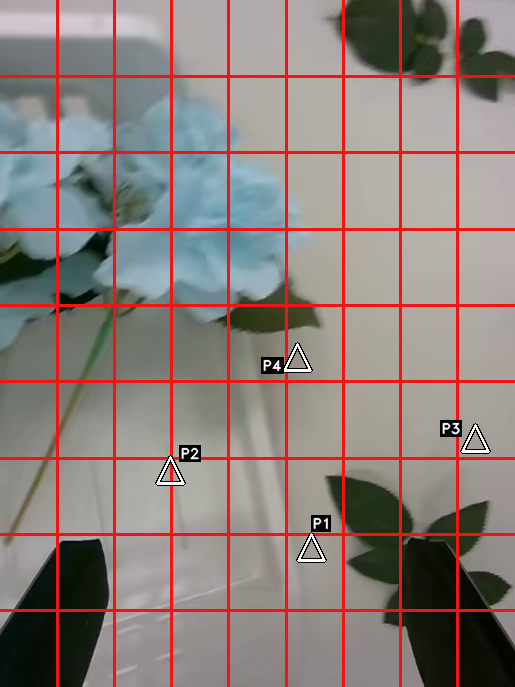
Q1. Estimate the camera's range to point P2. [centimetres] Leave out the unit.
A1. 30.0

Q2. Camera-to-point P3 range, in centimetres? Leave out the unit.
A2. 36.4

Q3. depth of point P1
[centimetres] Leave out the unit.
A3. 31.9

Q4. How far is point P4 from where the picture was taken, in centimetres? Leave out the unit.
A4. 34.1

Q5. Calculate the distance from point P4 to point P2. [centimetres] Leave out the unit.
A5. 13.0

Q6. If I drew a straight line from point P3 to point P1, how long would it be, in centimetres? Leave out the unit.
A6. 17.2

